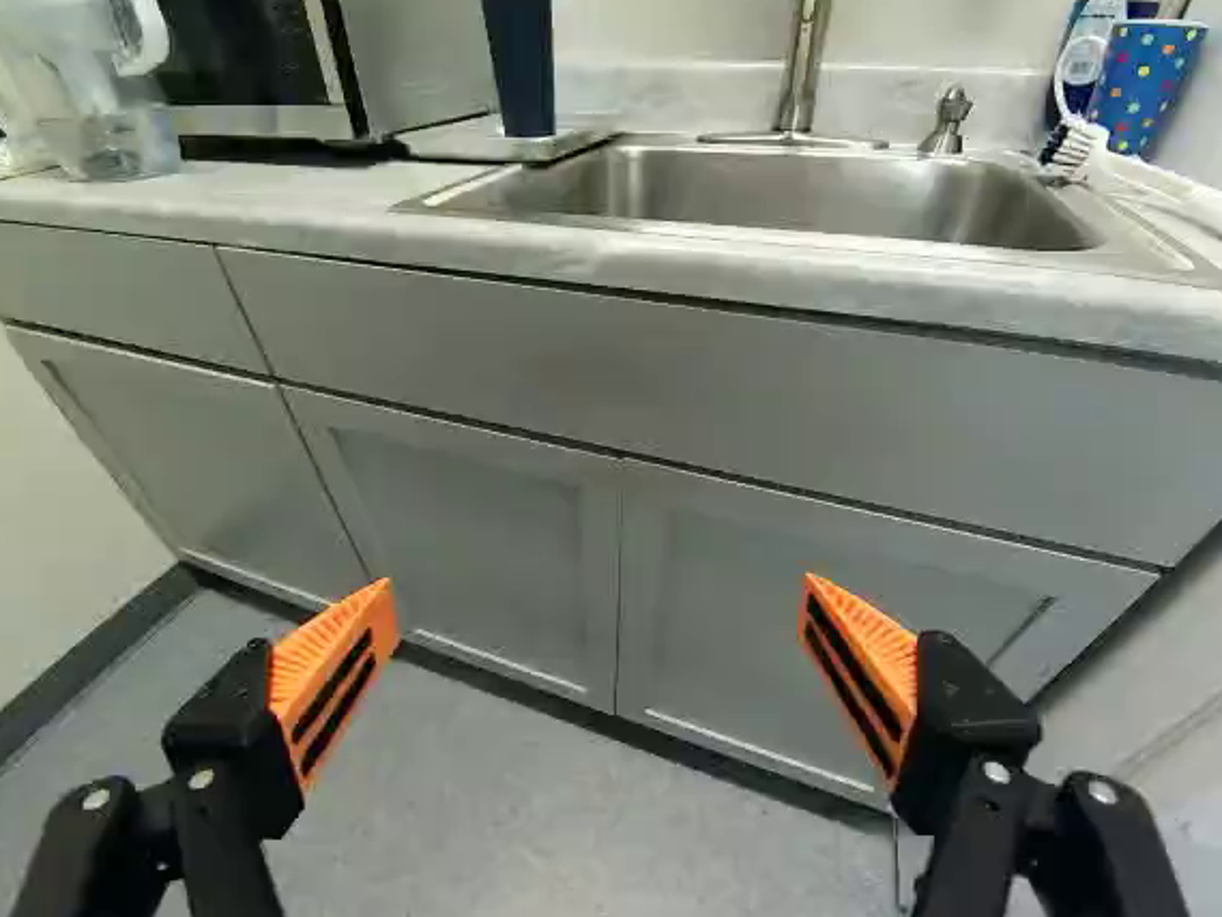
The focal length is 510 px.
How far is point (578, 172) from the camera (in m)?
0.69
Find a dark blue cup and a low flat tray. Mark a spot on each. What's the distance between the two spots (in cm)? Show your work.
Dark blue cup: at (520, 63), depth ≈ 64.5 cm
Low flat tray: at (452, 140), depth ≈ 67.7 cm
Gap across the image ≈ 12.3 cm
Depth gap = 67.7 − 64.5 = 3.2 cm
Straight-line distance = √(gap across the image² + depth gap²) = √(12.3² + 3.2²) = 12.7 cm
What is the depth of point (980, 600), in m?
0.48
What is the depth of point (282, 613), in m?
1.15
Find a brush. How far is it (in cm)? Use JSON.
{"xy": [1079, 144], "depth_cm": 48.4}
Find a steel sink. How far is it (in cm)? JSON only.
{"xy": [855, 196], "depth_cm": 69.7}
